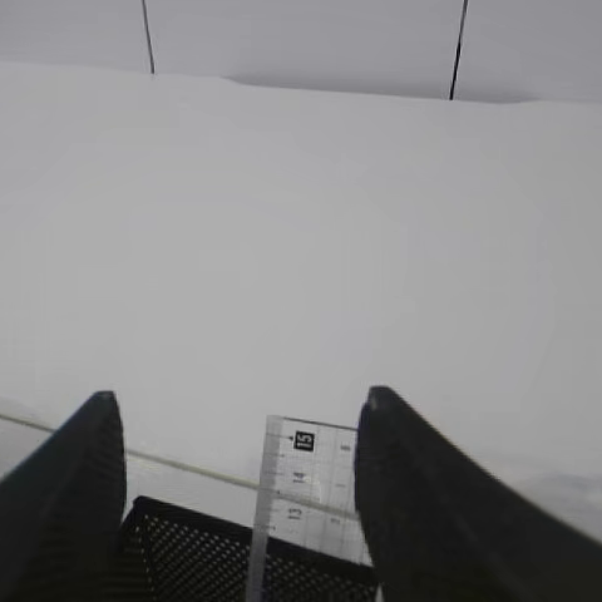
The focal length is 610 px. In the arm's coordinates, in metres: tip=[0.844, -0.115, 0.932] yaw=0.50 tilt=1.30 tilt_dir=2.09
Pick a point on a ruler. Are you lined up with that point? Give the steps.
Ruler: at (305, 489)
Going straight down, the gripper lands at: (246, 566)
Error right in the picture: about 0.016 m
Error up in the picture: about 0.010 m
Picture right, in the arm's axes = (cos(yaw), sin(yaw)) = (cos(0.50), sin(0.50)) = (0.878, 0.479)
Picture up, in the arm's axes = (-sin(yaw), cos(yaw)) = (-0.479, 0.878)
Move = error right * picture right + error up * picture up = 0.016 * (0.878, 0.479) + 0.010 * (-0.479, 0.878) = (0.009, 0.016) m
Target = tip + move = (0.844, -0.115) + (0.009, 0.016) = (0.853, -0.099) m
Distance to move = sqrt(0.009^2 + 0.016^2) = 0.018 m
Lined up (within 0.02 m)? 0.018 < 0.02, so yes
